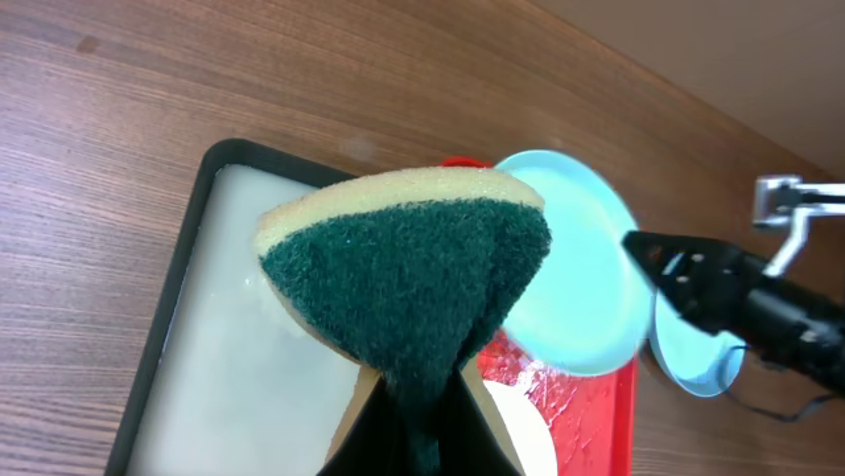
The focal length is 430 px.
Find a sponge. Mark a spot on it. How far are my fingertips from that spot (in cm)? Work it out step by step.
Where the fingertips would meet: pixel (418, 391), depth ≈ 9.5 cm
Sponge: pixel (411, 270), depth ≈ 7.7 cm
Forward = object depth − fingertip depth = 7.7 − 9.5 = -1.8 cm
Right of the fingertips ≈ -0.1 cm
Down from the fingertips ≈ -2.8 cm
Distance = √(forward² + right² + down²) = √((-1.8)² + (-0.1)² + (-2.8)²) = 3.3 cm
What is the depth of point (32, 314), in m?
0.281
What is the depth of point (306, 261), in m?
0.076
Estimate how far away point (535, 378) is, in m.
0.439
